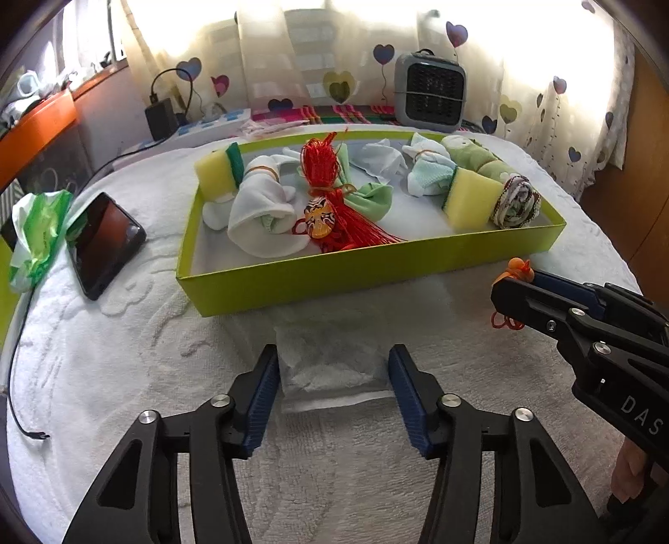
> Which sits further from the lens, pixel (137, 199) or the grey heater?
the grey heater
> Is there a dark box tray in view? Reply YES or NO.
NO
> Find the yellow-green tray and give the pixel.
(335, 276)
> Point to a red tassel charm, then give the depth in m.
(330, 209), 0.147 m
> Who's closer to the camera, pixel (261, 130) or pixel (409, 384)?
pixel (409, 384)
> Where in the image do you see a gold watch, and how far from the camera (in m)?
not visible
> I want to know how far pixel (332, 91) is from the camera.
approximately 0.394 m
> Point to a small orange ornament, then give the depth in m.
(516, 268), 0.111 m
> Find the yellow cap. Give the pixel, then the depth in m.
yellow cap not visible
